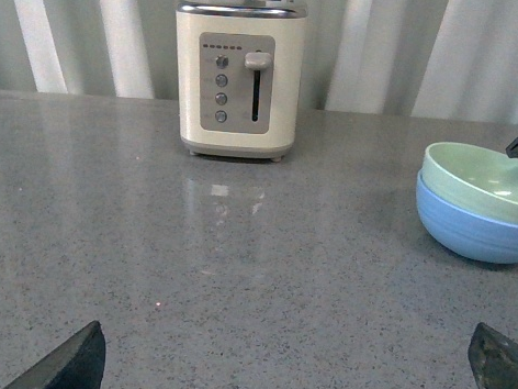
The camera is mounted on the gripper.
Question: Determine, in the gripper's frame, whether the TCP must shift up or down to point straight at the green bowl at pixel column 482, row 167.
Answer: down

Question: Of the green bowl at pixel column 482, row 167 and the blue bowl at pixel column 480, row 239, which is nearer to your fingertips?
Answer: the blue bowl

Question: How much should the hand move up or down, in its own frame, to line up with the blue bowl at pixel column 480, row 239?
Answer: down by 0.104 m

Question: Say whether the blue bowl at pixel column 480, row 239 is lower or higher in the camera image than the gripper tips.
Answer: higher

